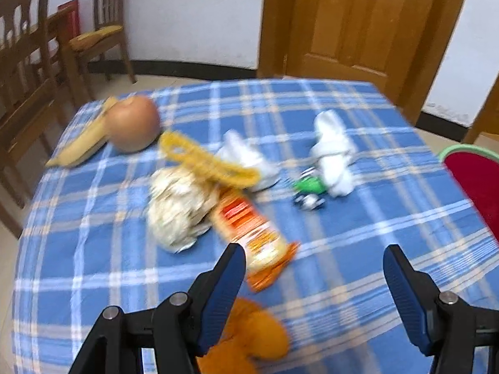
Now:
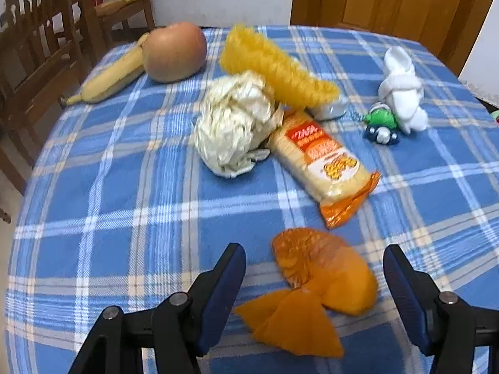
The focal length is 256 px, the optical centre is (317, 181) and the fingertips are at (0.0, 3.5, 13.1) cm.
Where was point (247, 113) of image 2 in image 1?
[183, 203]
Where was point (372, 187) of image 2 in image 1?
[290, 256]
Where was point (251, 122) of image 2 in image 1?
[188, 209]
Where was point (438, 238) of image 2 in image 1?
[357, 294]
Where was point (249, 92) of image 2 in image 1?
[181, 188]
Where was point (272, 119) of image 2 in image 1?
[205, 203]
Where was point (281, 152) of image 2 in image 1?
[218, 226]
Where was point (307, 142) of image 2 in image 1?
[237, 219]
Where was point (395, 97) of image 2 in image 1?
[323, 163]
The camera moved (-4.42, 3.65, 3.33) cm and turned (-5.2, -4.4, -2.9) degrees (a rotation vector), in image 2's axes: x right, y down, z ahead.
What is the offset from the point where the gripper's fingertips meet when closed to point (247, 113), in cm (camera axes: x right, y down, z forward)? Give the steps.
In image 1: (183, 203)
Lens distortion: too large to triangulate
Depth by eye ~ 14.6 cm
Right of the camera ~ -4.2 cm
Down from the camera ~ -4.1 cm
From the fingertips = (right, down, depth) - fingertips = (-4.2, -4.1, 14.6) - (0.0, 3.5, 13.1) = (-4.2, -7.6, 1.5) cm
Between the fingers? no
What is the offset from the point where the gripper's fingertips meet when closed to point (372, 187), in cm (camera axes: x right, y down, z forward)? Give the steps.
In image 1: (290, 256)
Lens distortion: small
Corrected for the turn = (290, 256) rotated by (5.2, 4.4, 2.9) degrees = (307, 230)
Shift in x = 307 - 372 = -65 px
Pixels from centre = 307 - 317 = -10 px
Depth = (focal length * move right - pixels from centre * move ahead) / shift = (256 * (-4.42) - (-10) * 3.33) / (-65) = (-1131.52 - (-33.3)) / (-65) = -1098.22 / (-65) = 16.9 cm
Right of the camera = (x - centre x) * depth / focal length = (372 - 317) * 16.9 / 256 = 3.6 cm
Down from the camera = (y - centre y) * depth / focal length = (187 - 181) * 16.9 / 256 = 0.4 cm
From the fingertips = (right, down, depth) - fingertips = (3.6, 0.4, 16.9) - (0.0, 3.5, 13.1) = (3.6, -3.1, 3.8) cm
Between the fingers? no
